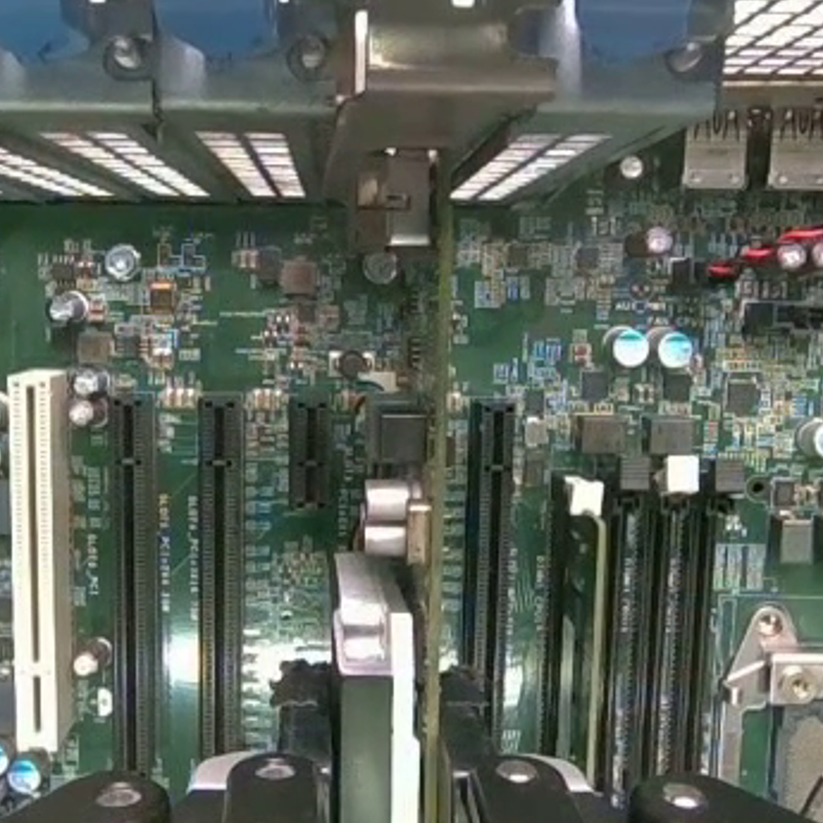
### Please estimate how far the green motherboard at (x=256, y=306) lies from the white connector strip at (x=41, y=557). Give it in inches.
2.9 in

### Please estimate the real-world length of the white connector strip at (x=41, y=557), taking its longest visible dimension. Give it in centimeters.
8.7 cm

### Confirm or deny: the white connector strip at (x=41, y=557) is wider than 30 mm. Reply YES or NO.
NO

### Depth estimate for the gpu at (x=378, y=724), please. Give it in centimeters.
13.1 cm

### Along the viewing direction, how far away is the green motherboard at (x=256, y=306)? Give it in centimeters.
21.5 cm

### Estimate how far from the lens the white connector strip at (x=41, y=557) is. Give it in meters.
0.210 m

